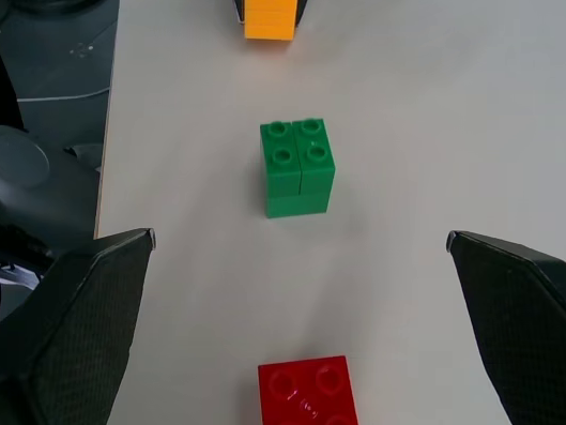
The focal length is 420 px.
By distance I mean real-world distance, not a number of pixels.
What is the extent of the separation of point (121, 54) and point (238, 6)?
87 mm

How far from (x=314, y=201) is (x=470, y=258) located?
115 mm

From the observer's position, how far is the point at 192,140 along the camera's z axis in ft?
0.78

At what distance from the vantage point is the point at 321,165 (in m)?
0.18

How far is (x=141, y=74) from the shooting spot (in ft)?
0.88

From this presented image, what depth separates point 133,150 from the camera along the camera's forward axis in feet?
0.77

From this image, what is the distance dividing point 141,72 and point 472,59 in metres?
0.22

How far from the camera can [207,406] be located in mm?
165

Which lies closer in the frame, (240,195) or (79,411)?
(79,411)

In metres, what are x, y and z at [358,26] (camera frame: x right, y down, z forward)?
(0.053, -0.130, 0.296)

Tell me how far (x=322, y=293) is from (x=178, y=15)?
23.0cm

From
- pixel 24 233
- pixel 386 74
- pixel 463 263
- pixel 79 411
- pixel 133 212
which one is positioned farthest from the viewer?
pixel 24 233

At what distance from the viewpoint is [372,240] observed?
20.8cm

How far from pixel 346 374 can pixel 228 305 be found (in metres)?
0.07

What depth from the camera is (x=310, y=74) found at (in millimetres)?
269

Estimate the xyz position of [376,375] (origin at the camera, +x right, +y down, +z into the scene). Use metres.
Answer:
(0.038, 0.067, 0.173)

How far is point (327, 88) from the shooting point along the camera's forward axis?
10.33 inches

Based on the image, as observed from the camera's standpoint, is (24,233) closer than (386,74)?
No

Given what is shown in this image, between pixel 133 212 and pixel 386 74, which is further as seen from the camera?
pixel 386 74

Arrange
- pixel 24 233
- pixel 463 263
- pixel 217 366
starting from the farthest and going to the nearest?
1. pixel 24 233
2. pixel 217 366
3. pixel 463 263

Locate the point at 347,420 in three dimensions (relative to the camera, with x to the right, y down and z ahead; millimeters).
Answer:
(20, 66, 134)

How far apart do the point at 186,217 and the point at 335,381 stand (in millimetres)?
110

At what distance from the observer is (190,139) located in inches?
9.41
